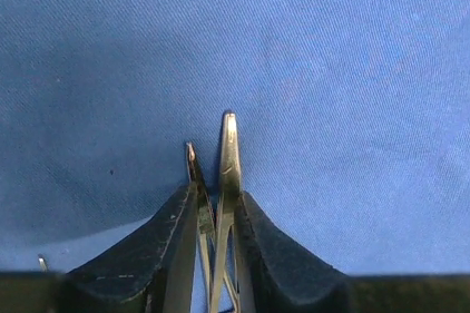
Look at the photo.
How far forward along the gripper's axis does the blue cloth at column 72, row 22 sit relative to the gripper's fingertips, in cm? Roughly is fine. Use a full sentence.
Counting only the direction the gripper points, the blue cloth at column 72, row 22 is ahead of the jaw tips by 1 cm.

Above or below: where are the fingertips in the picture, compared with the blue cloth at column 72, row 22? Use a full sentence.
The fingertips appear below the blue cloth at column 72, row 22 in the picture.

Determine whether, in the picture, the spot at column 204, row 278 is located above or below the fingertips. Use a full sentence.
In the picture, the spot at column 204, row 278 is below the fingertips.

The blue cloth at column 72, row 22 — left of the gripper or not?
yes

